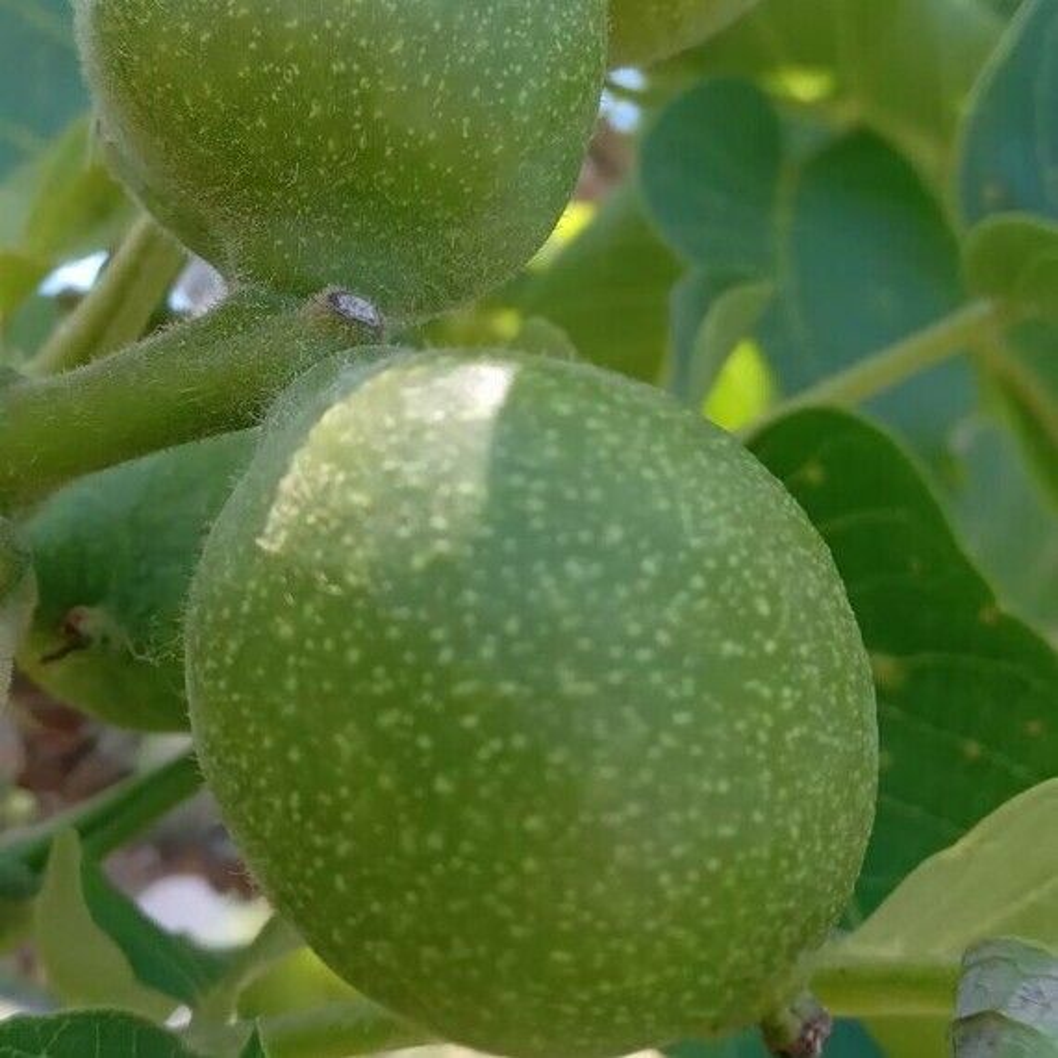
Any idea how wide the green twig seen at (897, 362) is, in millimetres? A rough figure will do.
4 millimetres
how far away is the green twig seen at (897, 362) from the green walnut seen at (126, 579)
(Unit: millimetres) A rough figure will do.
80 millimetres
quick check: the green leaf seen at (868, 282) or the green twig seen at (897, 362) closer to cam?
the green twig
